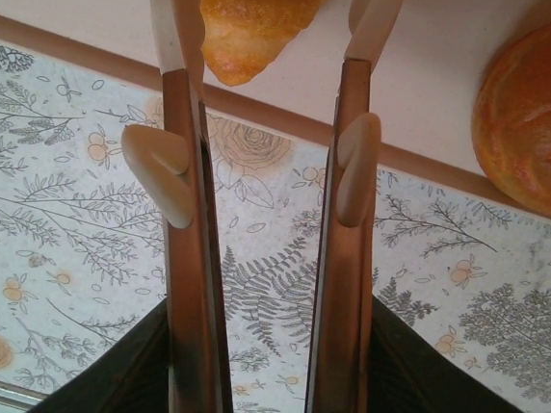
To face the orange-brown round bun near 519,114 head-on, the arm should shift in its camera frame up.
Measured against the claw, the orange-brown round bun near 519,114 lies right.
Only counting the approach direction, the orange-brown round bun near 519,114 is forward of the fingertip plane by 7.6 cm.
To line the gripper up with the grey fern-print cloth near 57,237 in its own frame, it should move 12.8 cm to the left and 6.2 cm down.
